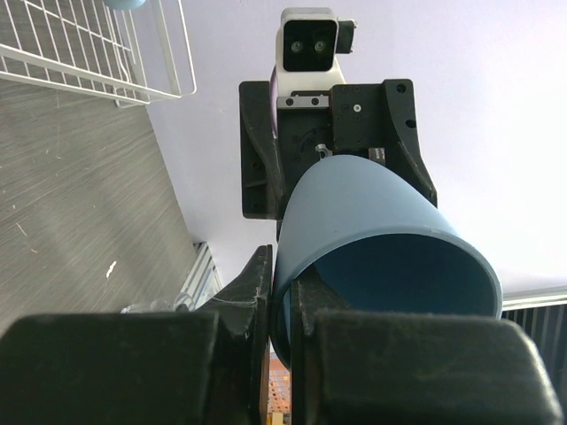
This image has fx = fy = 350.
The surface at <27, 60> — depth (m)? Answer in JSON. -> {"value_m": 0.280}
Which of the two, the surface at <322, 45> or the surface at <130, 37>, is further from the camera? Answer in JSON. -> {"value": "surface at <130, 37>"}
Which of these two is further from the camera: the surface at <64, 118>, the surface at <47, 265>? Answer in JSON. -> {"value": "surface at <64, 118>"}
If I'm looking through this camera, how far away is the surface at <290, 186> (m)? Answer in JSON. -> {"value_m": 0.256}
Quick one: depth of the surface at <441, 151> (m)? Answer in JSON. -> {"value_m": 0.767}
The surface at <64, 118> to the surface at <27, 60>, how far (m)? Answer in JSON. -> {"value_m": 0.189}
Let me check the distance from the surface at <290, 186> to the surface at <47, 265>. In m, please. Answer in JSON. -> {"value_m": 0.312}
